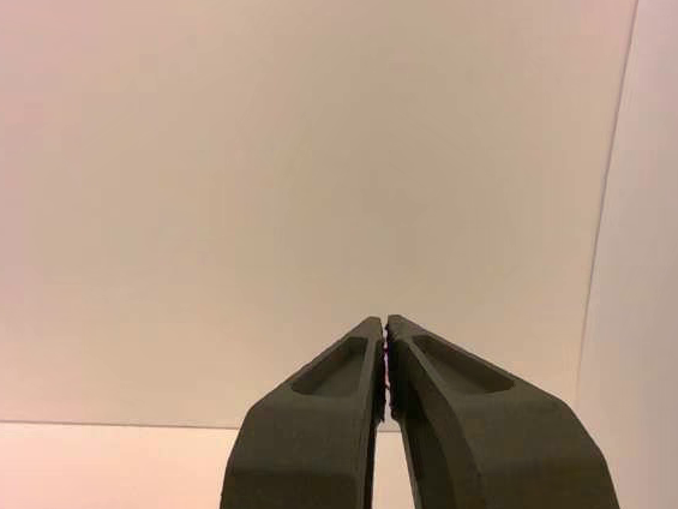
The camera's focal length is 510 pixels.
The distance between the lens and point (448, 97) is 47 centimetres.
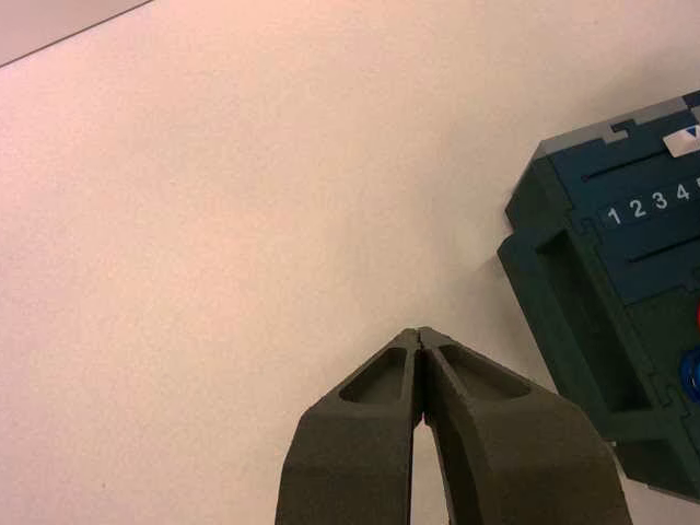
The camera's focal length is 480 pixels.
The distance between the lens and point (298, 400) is 33 centimetres.
